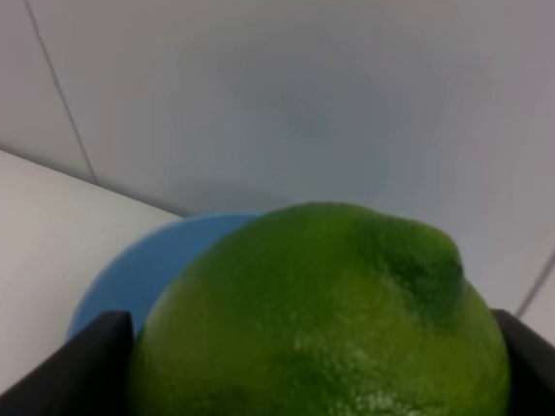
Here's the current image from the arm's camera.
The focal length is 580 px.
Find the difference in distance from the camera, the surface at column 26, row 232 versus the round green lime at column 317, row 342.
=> Something like 44.2 cm.
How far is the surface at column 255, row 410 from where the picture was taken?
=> The surface at column 255, row 410 sits about 7.5 cm away.
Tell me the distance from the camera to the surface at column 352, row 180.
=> Depth: 38.2 cm.
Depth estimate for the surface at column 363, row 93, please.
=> It's roughly 31.8 cm from the lens.
